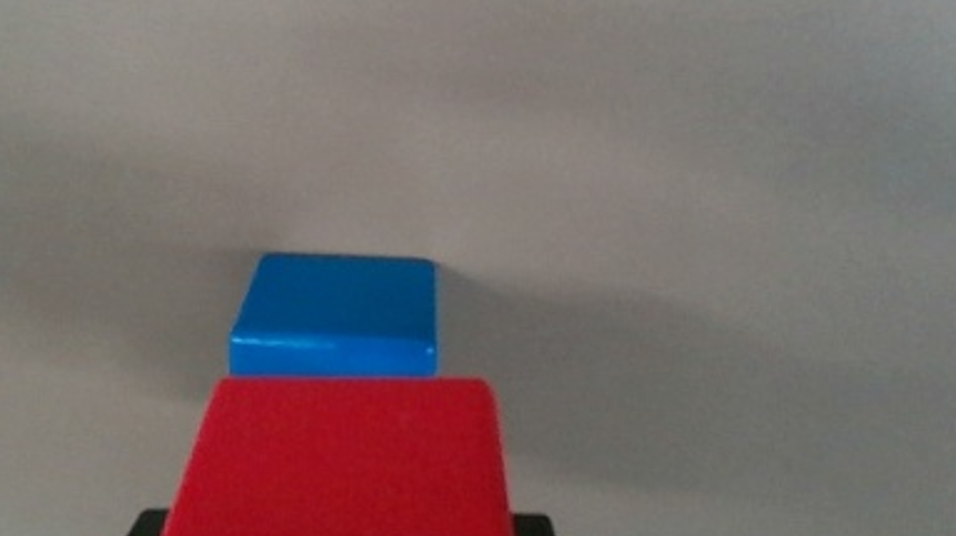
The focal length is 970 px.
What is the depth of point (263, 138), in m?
0.260
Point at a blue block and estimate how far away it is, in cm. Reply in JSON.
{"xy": [323, 312], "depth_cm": 24.3}
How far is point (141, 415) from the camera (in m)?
0.293
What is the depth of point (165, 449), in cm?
29.8
